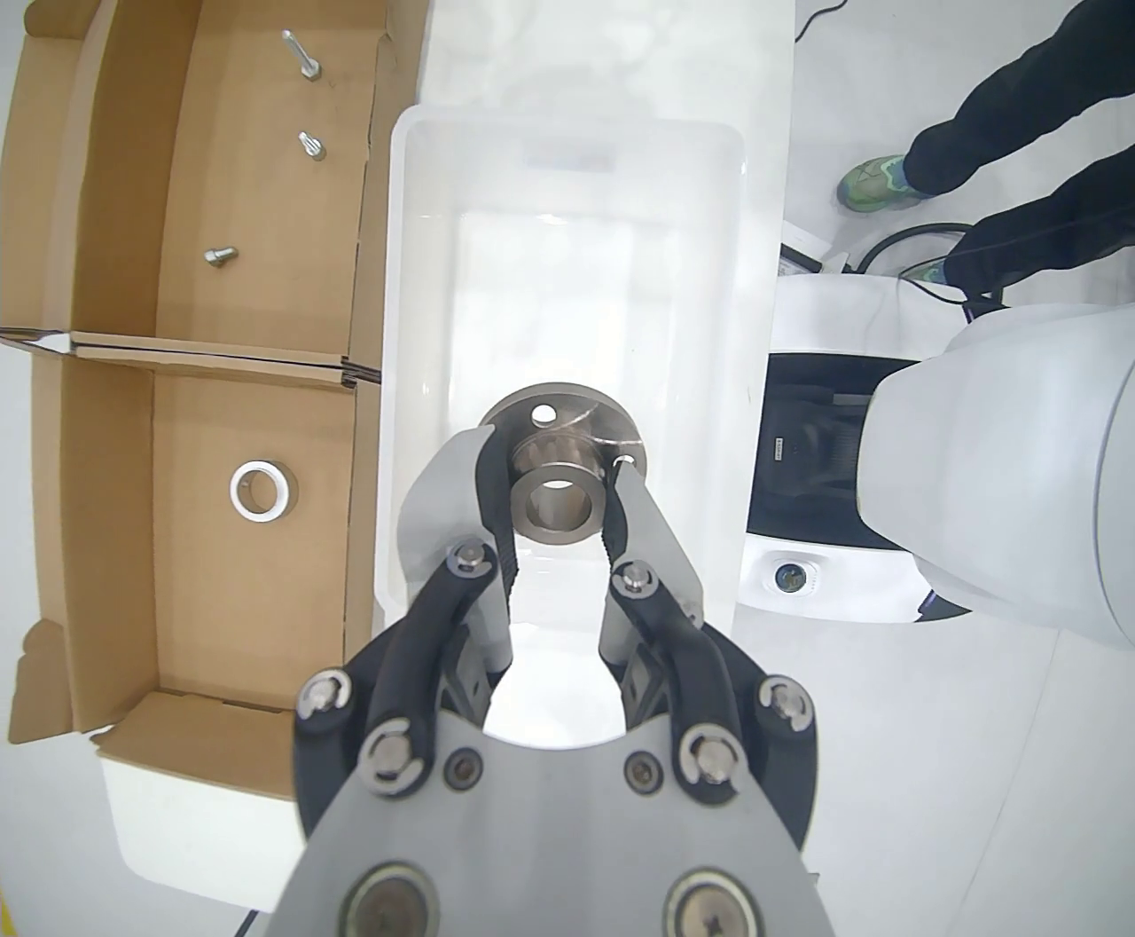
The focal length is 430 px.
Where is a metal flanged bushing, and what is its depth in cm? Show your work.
Pixel: (565, 434)
Edges: (547, 384), (593, 533)
Size in pixels = √((593 − 547)² + (533 − 384)²) = 156 px
Actual size ≈ 4.7 cm
Distance from the camera = focal length × actual size ÷ size in pixels = 430 × 4.7 ÷ 156 = 13.0 cm
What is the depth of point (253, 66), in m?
0.310
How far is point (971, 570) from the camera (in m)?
0.261
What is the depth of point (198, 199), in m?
0.322
